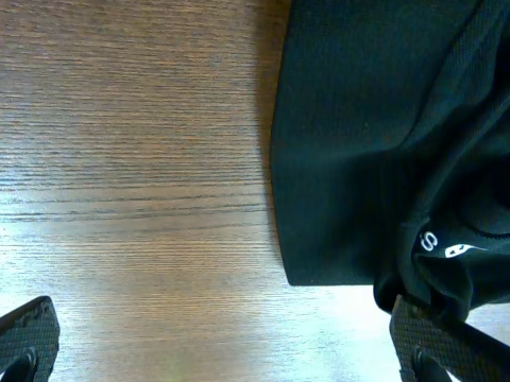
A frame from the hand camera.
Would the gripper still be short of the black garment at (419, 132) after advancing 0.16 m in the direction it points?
No.
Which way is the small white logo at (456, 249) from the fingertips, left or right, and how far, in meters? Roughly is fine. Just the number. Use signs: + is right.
0.11
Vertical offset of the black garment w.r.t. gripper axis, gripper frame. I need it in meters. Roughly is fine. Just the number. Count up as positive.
0.03
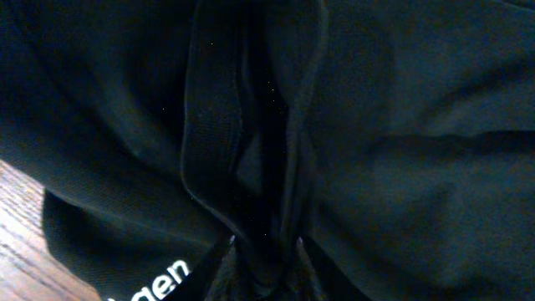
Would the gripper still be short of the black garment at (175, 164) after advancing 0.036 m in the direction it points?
Yes.
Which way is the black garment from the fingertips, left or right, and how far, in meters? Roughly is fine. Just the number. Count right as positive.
-0.05
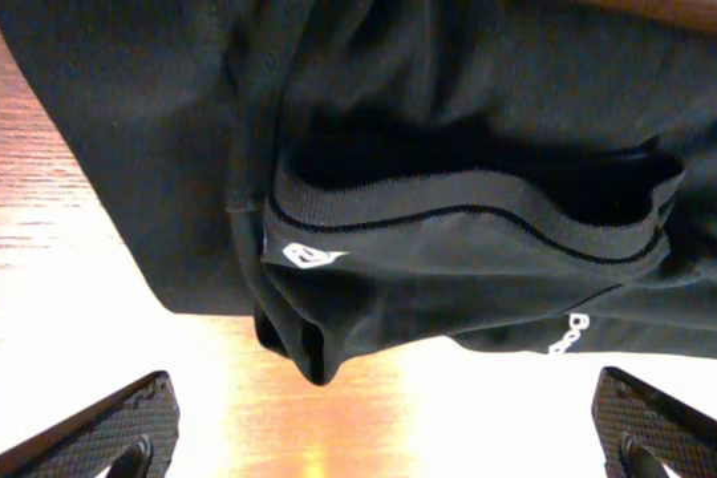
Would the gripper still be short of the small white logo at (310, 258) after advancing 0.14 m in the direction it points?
No.
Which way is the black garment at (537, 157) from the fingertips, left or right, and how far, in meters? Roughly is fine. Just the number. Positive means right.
0.06
